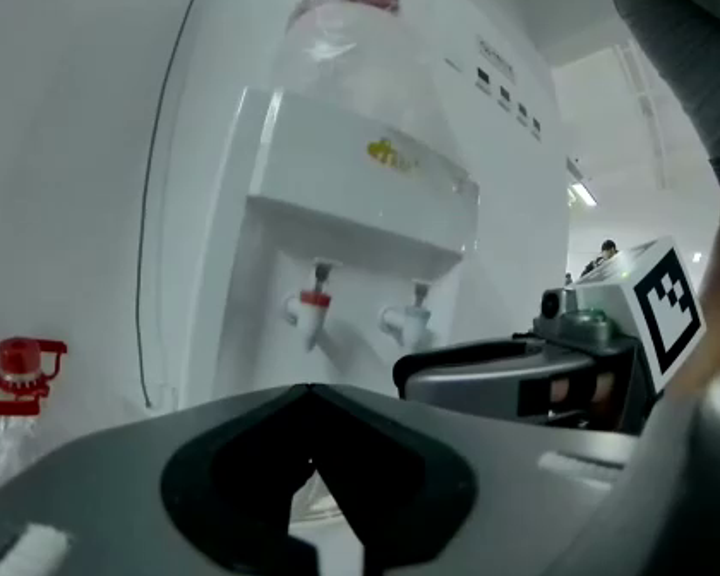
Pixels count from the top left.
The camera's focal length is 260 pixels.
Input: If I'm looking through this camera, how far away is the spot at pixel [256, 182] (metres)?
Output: About 0.172 m.
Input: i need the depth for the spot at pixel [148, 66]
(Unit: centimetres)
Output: About 25.9 cm.
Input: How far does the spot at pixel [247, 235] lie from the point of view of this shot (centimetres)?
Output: About 20.1 cm.
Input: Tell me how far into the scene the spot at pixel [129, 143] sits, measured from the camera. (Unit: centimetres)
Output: About 27.7 cm.
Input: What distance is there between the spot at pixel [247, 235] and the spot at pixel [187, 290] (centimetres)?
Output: About 25.0 cm.
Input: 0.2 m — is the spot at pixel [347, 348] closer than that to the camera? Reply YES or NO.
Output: NO.
